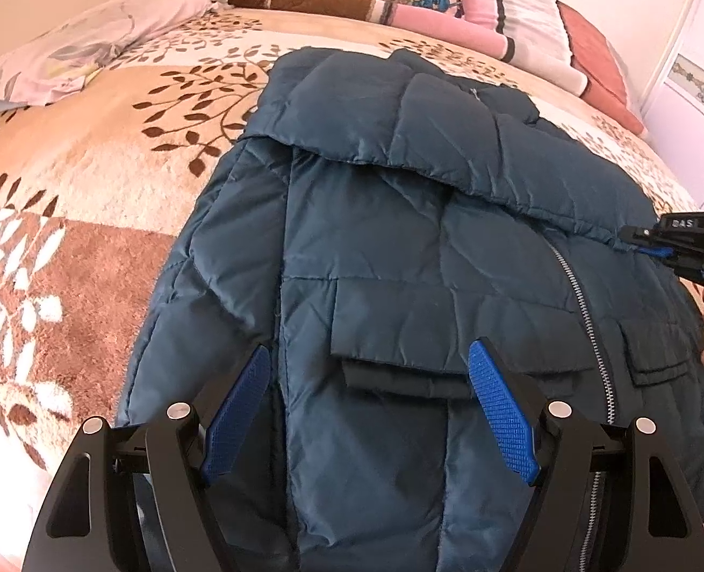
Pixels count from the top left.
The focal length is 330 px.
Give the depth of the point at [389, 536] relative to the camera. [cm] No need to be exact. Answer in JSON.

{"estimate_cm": 11}

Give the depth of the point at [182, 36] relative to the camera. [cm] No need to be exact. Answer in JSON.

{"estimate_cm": 44}

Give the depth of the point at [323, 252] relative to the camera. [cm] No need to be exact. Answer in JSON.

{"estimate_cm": 16}

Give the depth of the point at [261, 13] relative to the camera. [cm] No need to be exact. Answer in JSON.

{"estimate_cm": 61}

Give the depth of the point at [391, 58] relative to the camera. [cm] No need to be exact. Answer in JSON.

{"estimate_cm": 37}

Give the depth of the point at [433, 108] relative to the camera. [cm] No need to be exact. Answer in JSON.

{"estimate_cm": 23}

